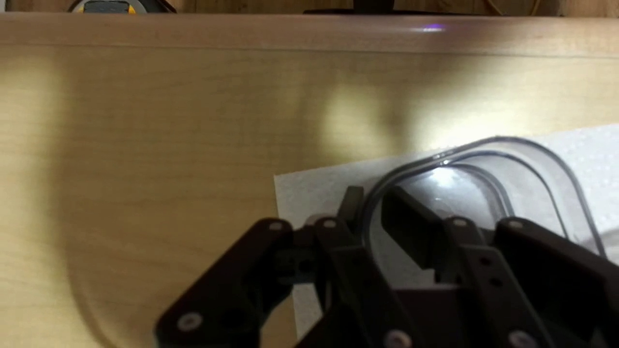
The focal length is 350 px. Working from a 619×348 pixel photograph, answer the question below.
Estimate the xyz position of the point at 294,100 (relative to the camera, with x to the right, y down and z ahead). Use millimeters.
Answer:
(-9, -40, 191)

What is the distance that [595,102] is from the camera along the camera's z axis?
17.0 cm

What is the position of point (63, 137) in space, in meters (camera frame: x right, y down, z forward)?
(-0.146, -0.022, 0.209)

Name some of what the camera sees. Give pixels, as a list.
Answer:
- clear bowl (451, 190)

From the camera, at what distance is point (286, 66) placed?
0.192 meters

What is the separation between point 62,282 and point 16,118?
0.102 meters

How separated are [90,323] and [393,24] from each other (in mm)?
237

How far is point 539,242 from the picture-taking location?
112 millimetres

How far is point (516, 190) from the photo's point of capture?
0.563 feet

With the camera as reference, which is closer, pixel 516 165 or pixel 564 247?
pixel 564 247

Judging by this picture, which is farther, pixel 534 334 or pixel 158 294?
pixel 158 294

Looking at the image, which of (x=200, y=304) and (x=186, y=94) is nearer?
(x=200, y=304)

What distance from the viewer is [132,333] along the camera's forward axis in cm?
20.0

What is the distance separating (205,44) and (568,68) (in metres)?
0.187

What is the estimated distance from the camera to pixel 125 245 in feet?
0.664

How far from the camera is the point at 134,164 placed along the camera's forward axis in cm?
20.2

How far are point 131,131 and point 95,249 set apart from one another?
0.071 m

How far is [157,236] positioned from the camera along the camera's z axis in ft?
0.655
